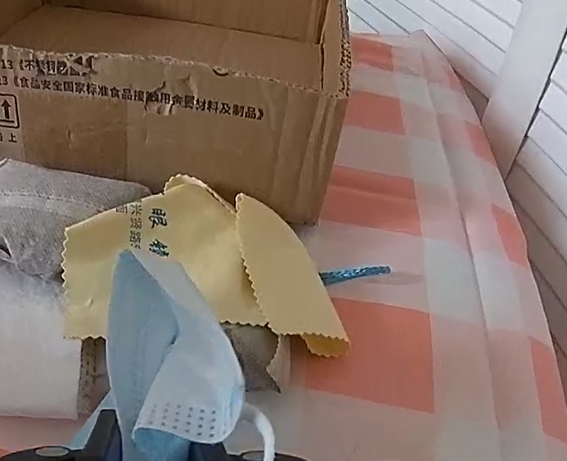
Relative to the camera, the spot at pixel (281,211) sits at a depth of 30 centimeters.
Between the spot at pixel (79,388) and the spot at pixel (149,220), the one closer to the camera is the spot at pixel (79,388).
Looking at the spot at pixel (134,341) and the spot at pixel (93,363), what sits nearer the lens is the spot at pixel (134,341).
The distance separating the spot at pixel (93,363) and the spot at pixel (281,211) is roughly 13 centimeters.
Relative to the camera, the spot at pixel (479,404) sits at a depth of 25 centimeters.
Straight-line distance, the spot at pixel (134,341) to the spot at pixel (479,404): 18 centimeters.
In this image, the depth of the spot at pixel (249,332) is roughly 23 centimeters.
